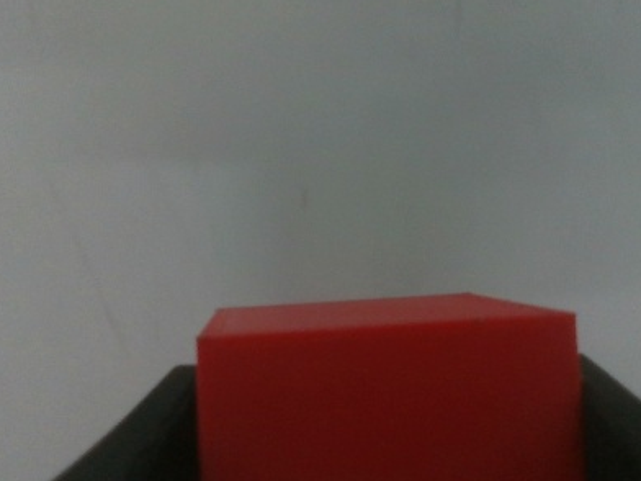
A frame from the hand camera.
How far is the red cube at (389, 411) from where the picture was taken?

0.115 meters

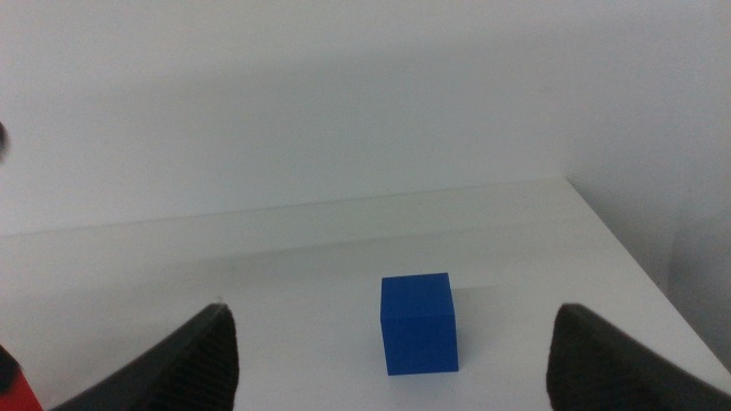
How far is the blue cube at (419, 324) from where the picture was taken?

0.341 meters

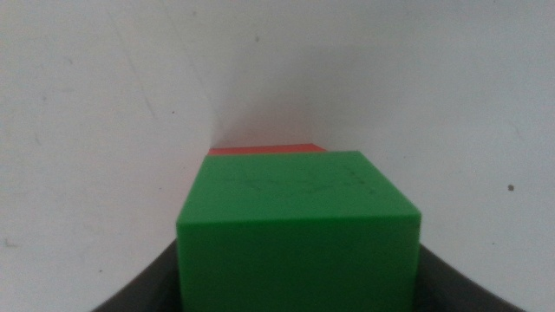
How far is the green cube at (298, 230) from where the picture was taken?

0.092 meters

